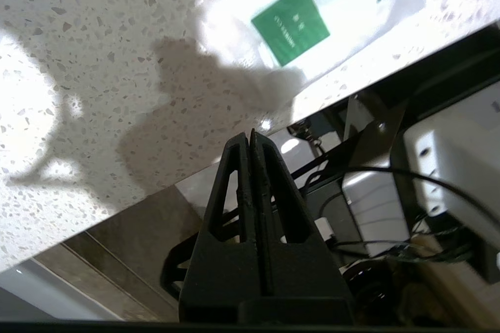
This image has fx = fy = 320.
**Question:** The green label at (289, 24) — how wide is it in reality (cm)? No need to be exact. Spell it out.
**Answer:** Three centimetres.

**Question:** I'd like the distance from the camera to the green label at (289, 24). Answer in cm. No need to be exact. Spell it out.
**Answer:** Fifteen centimetres.

